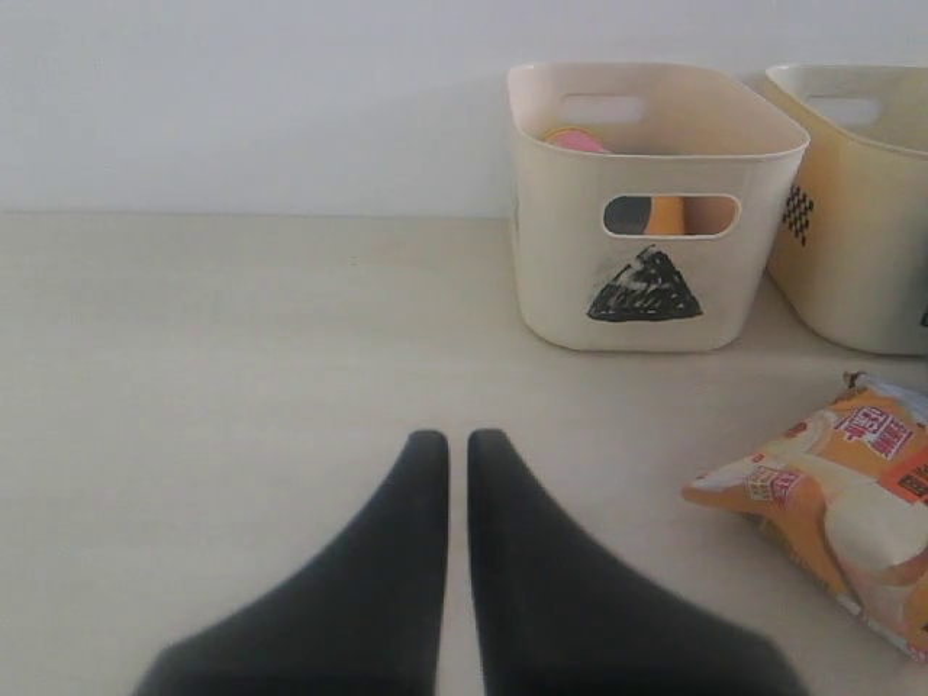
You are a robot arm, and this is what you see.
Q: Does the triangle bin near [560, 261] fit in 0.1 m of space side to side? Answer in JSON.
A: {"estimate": false}
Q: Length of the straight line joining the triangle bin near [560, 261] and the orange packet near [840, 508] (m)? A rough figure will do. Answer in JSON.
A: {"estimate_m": 0.21}
